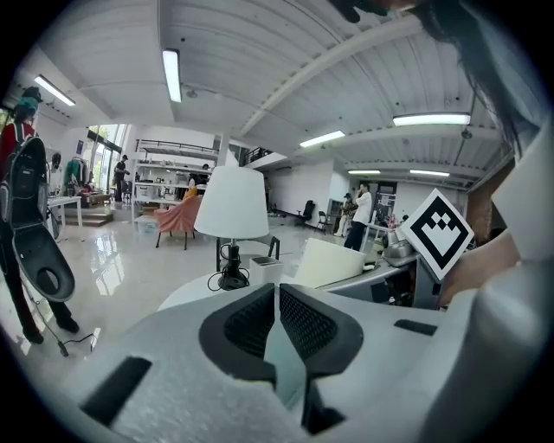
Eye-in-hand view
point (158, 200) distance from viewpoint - 2.41 m.
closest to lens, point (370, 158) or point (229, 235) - Point (229, 235).
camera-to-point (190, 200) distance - 1.74 m.
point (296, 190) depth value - 5.44 m.
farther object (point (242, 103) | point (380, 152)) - Point (380, 152).
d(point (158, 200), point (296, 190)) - 4.75 m.
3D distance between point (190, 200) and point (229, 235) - 1.91 m.
